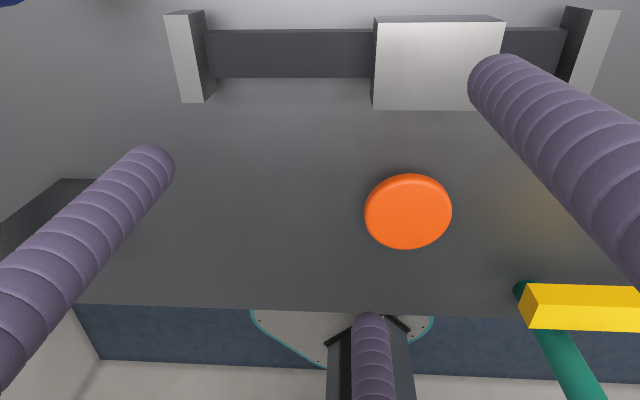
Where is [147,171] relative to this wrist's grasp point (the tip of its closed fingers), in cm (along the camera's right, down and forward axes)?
(-5.9, -0.9, -2.6)

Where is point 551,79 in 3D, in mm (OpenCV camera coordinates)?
(49, -26, 78)

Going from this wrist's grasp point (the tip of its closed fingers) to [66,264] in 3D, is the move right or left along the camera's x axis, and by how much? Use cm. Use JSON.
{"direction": "left", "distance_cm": 6.1}

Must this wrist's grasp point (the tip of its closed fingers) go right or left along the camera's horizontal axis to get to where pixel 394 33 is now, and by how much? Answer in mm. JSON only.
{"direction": "right", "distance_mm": 37}

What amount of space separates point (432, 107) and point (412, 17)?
0.183 feet

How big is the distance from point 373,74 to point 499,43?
0.237ft

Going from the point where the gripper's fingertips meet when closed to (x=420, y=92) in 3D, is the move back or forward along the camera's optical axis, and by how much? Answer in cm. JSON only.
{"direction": "forward", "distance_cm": 8.4}

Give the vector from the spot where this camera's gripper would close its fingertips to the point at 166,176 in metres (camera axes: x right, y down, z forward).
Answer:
(-0.057, -0.008, -0.018)

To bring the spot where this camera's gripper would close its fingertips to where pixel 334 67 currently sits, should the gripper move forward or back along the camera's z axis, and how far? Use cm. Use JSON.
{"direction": "forward", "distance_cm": 11.7}

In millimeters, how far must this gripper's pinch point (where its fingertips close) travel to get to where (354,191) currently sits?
211

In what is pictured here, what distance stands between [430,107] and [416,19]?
52mm

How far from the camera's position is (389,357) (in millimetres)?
152

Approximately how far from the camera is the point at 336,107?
1.009 ft

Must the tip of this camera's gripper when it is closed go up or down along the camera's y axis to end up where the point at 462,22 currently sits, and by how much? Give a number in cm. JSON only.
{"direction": "up", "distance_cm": 9.9}

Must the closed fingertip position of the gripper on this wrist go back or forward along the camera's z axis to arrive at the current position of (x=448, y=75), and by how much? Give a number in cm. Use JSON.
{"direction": "forward", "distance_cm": 7.8}

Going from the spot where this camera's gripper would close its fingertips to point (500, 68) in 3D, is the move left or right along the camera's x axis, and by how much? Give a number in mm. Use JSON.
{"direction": "right", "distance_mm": 40}

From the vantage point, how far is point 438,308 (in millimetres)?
428

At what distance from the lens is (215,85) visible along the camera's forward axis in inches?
11.12

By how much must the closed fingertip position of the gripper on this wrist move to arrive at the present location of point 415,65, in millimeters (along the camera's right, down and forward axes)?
(51, -80, 76)

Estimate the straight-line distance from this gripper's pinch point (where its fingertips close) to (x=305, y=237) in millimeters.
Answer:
247
